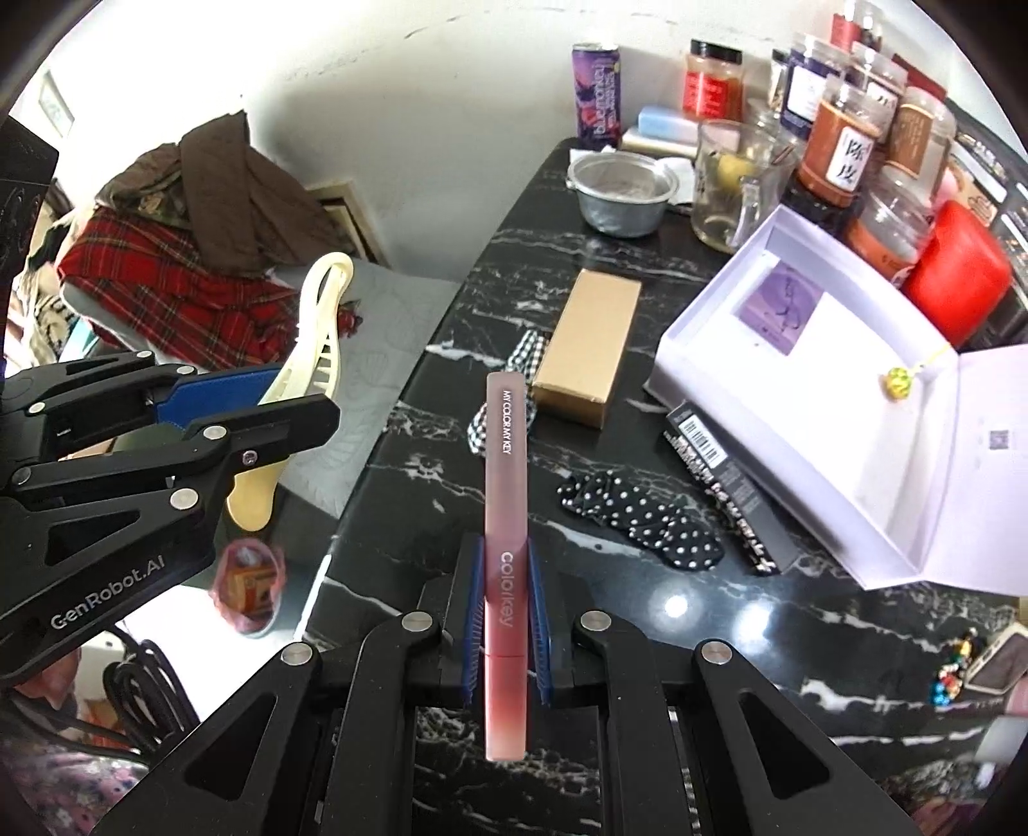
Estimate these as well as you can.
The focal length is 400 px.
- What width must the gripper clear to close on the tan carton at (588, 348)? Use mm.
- About 44 mm.
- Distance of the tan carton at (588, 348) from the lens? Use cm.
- 23.0 cm, roughly.
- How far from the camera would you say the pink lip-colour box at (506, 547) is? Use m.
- Somewhere near 0.113 m.
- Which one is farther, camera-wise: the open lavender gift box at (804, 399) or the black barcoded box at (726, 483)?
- I'd go with the open lavender gift box.
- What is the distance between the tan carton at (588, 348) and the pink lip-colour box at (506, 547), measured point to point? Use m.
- Around 0.153 m, point to point.
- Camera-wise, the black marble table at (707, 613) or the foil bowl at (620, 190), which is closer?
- Closer: the black marble table
